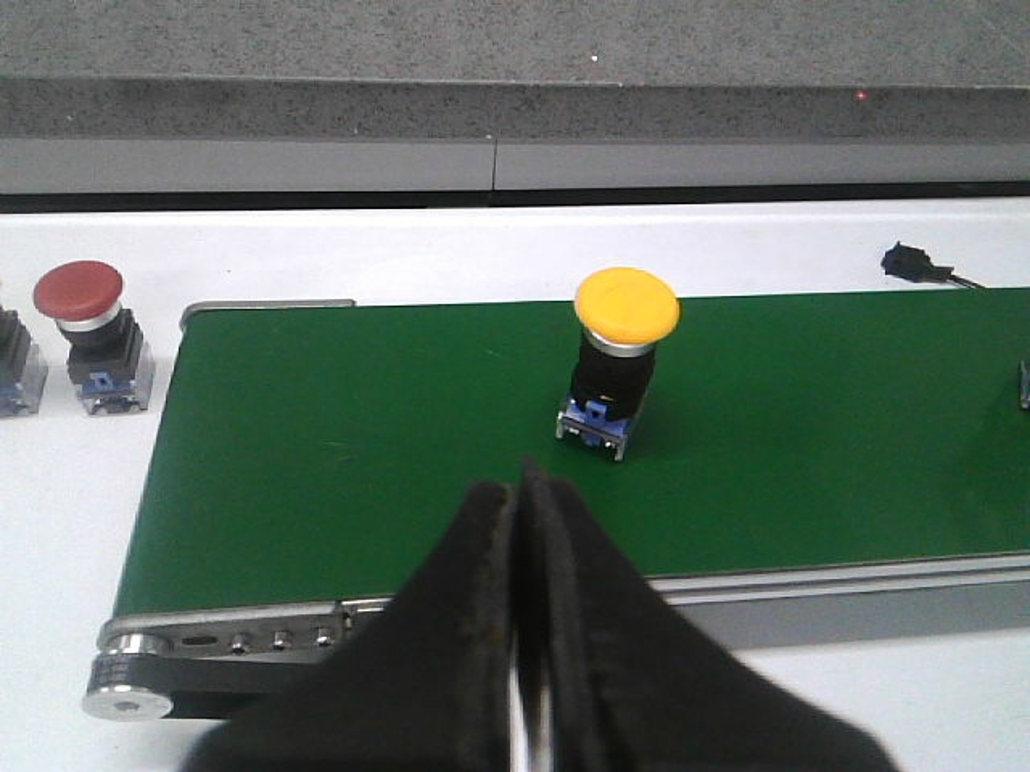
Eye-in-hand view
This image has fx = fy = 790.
Across, is the yellow button near (623, 304) bigger than 88 millimetres? Yes or no? Answer: no
